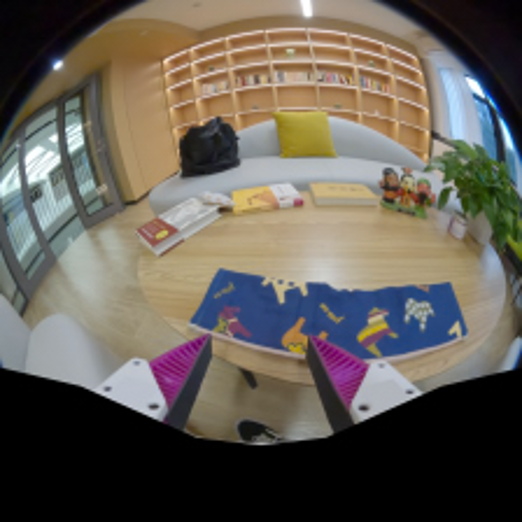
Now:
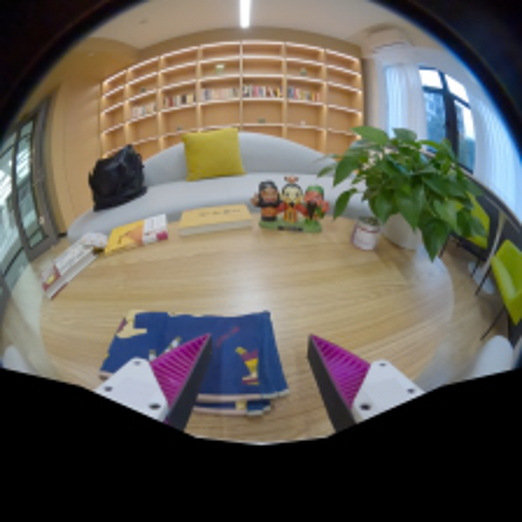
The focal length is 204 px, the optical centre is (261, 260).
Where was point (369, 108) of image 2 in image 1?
[434, 106]
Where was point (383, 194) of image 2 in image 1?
[472, 196]
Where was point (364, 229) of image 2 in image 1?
[459, 222]
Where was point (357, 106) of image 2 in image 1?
[423, 102]
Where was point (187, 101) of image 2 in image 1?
[261, 82]
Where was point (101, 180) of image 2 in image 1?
[194, 147]
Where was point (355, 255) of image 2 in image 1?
[452, 241]
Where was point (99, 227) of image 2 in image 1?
[196, 191]
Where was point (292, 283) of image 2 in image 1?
[421, 254]
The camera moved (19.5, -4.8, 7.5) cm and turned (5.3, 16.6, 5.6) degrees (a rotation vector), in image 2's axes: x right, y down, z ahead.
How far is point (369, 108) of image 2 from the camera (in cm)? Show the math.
Match in image 1: (434, 106)
Lens distortion: too large to triangulate
Depth by eye ≈ 204.6 cm
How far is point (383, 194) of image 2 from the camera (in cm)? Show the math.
Match in image 1: (472, 196)
Lens distortion: too large to triangulate
Depth by eye ≈ 39.3 cm
